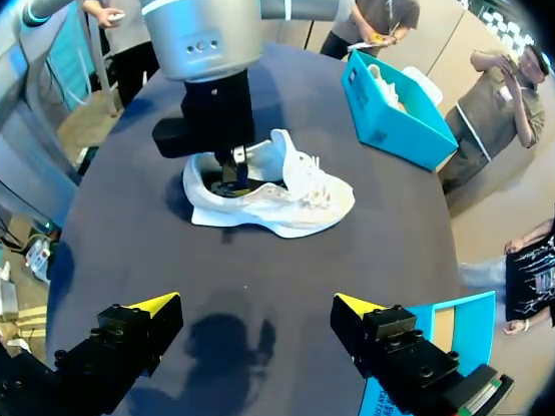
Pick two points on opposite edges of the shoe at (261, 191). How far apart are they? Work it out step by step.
Actual span ≈ 21.6 cm
Endpoints: (193, 213), (323, 172)
Span in the image = √((323 − 193)² + (213 − 172)²) = 136 px
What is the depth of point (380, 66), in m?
0.52
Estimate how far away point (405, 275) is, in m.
0.35
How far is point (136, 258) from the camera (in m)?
0.31
